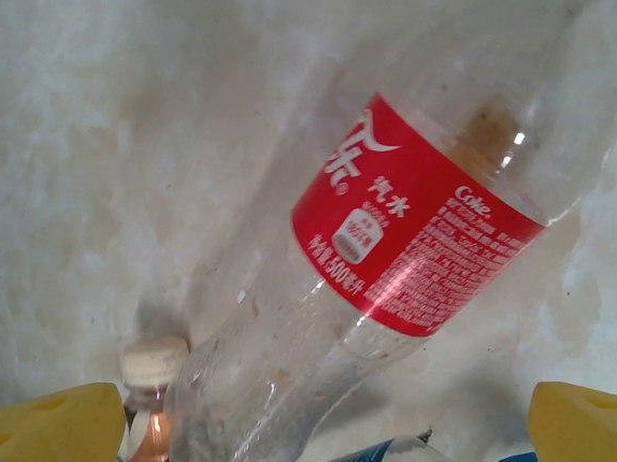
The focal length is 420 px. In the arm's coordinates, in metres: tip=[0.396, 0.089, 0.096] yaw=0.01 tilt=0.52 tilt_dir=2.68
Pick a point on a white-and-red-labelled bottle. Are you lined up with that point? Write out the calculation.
White-and-red-labelled bottle: pixel (396, 269)
Where the gripper would land: (375, 347)
Offset right in the image: about 0.007 m
Offset up in the image: about 0.025 m
Image right, in the arm's axes = (cos(yaw), sin(yaw)) = (cos(0.01), sin(0.01)) = (1.000, 0.010)
Image up, in the arm's axes = (-sin(yaw), cos(yaw)) = (-0.010, 1.000)
Move = offset right * image right + offset up * image up = 0.007 * (1.000, 0.010) + 0.025 * (-0.010, 1.000) = (0.007, 0.025) m
Target = tip + move = (0.396, 0.089) + (0.007, 0.025) = (0.403, 0.114) m
Distance to move = sqrt(0.007^2 + 0.025^2) = 0.026 m
Lined up (within 0.02 m)? 0.026 >= 0.02, so no
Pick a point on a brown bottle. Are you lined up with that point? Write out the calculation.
Brown bottle: pixel (149, 363)
Where the gripper would land: (375, 347)
Offset right in the image: about -0.124 m
Offset up in the image: about -0.048 m
Image right, in the arm's axes = (cos(yaw), sin(yaw)) = (cos(0.01), sin(0.01)) = (1.000, 0.010)
Image up, in the arm's axes = (-sin(yaw), cos(yaw)) = (-0.010, 1.000)
Move = offset right * image right + offset up * image up = -0.124 * (1.000, 0.010) + (-0.048) * (-0.010, 1.000) = (-0.124, -0.049) m
Target = tip + move = (0.396, 0.089) + (-0.124, -0.049) = (0.272, 0.040) m
Distance to move = sqrt((-0.124)^2 + (-0.049)^2) = 0.133 m
Lined up (within 0.02 m)? 0.133 >= 0.02, so no
